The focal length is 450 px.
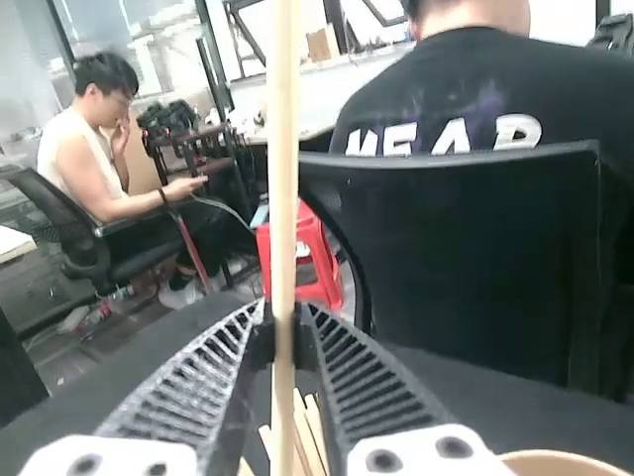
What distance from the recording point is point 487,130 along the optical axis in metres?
0.478

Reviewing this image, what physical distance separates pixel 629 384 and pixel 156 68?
10.093 ft

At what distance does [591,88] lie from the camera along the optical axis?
1.448ft

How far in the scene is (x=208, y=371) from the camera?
9.6 centimetres

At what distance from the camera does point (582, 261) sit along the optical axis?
1.453ft

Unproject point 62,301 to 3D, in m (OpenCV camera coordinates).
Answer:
(-1.208, 0.344, 2.199)

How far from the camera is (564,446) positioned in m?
0.333

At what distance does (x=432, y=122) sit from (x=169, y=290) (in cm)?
182.2

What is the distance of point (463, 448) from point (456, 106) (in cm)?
47.7

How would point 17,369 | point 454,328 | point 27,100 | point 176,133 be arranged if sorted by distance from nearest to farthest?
point 454,328 → point 17,369 → point 176,133 → point 27,100

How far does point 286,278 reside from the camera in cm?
12.1

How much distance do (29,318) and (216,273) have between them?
3.177ft

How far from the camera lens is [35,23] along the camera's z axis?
2710 mm

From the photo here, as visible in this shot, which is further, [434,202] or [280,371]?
[434,202]

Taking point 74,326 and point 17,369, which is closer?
point 17,369

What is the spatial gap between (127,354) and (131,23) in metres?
2.877

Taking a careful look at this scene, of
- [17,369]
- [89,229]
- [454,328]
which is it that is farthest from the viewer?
[89,229]

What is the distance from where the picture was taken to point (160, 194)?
5.674 ft

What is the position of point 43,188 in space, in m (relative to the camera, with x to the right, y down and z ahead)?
(-0.918, -0.145, 1.547)

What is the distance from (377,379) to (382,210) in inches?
16.79

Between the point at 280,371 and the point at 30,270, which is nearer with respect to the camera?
the point at 280,371

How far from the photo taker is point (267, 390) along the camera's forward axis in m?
0.460

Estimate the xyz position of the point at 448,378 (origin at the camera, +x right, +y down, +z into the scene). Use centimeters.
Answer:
(12.6, 13.6, 41.6)
